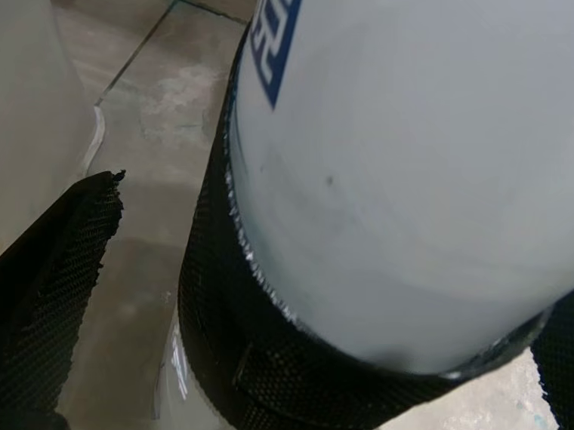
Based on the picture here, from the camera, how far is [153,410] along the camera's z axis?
0.187m

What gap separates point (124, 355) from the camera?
7.75 inches

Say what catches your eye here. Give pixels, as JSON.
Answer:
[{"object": "white bottle", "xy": [454, 171]}]

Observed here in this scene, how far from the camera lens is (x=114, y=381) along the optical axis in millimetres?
189

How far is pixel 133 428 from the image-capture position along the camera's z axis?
181 mm

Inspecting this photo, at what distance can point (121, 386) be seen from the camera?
0.188 meters

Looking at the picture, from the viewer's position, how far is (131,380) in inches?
7.51

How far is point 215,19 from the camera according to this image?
1.274 ft
